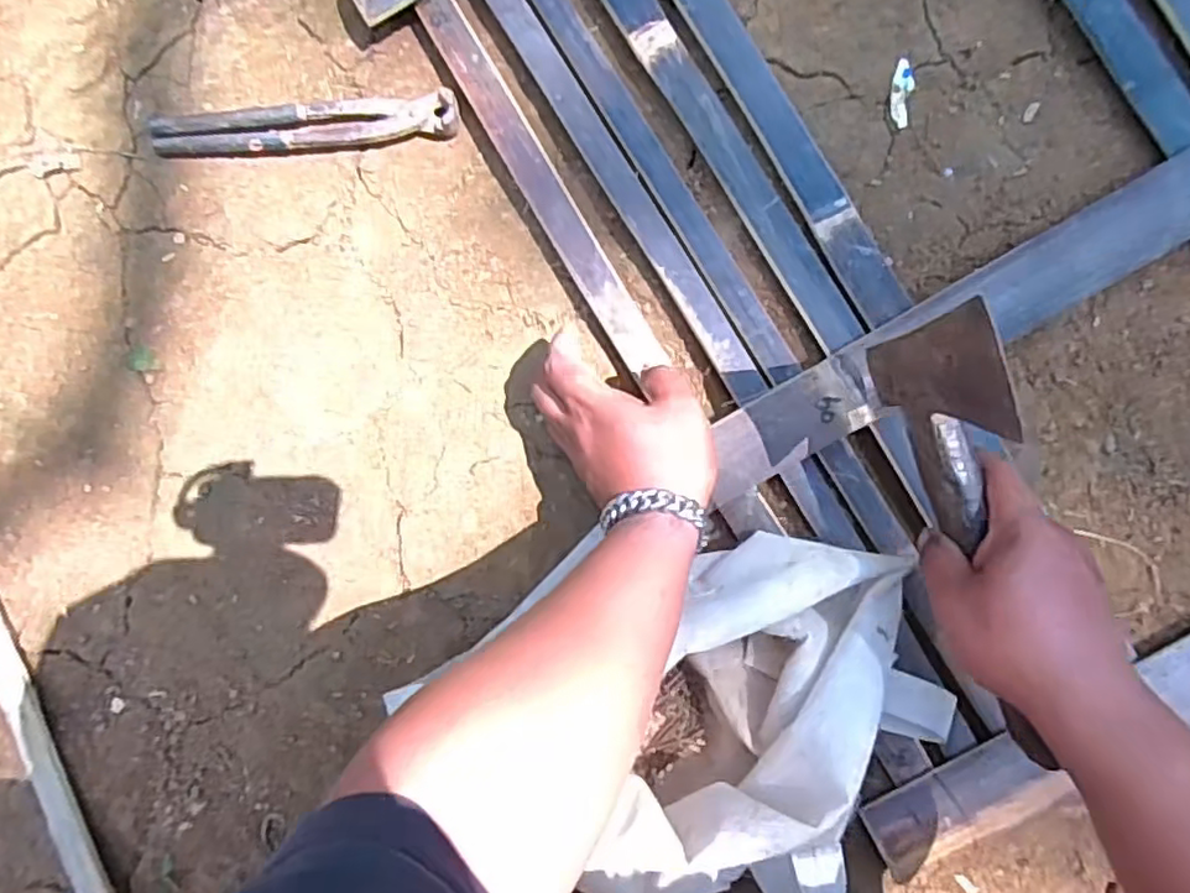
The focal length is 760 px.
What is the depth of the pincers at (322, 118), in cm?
54.6
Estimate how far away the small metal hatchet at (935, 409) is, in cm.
38.2
